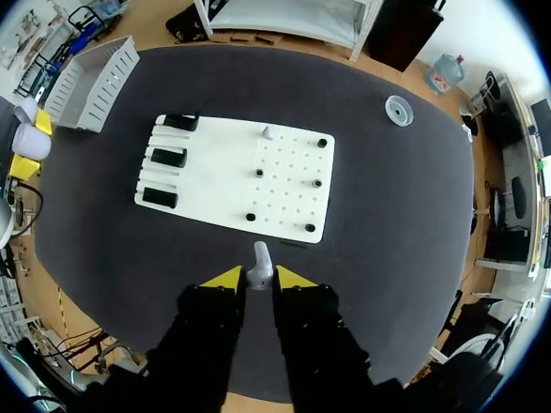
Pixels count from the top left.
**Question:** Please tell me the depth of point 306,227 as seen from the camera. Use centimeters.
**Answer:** 26.7 cm.

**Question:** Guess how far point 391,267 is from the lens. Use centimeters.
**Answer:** 27.3 cm.

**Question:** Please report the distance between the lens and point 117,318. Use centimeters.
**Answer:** 25.5 cm.

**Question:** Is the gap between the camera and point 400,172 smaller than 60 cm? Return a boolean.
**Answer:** True

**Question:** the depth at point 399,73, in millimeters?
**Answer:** 1100 mm.

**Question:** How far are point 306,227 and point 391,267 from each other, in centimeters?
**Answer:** 16.4 cm.

